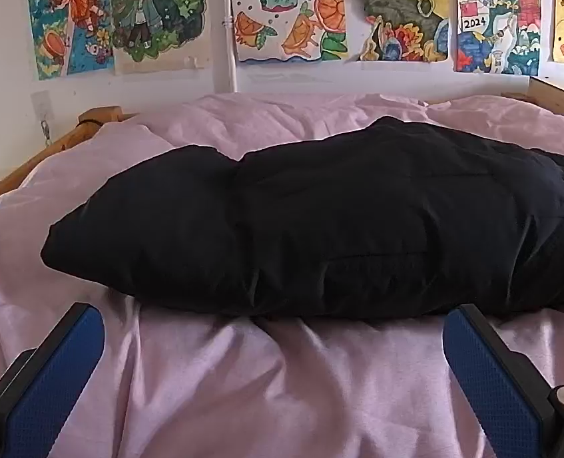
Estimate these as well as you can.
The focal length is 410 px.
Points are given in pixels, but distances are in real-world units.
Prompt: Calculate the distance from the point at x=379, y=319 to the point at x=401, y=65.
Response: 764 mm

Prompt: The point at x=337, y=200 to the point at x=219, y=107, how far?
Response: 574 mm

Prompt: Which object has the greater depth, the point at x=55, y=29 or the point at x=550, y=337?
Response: the point at x=55, y=29

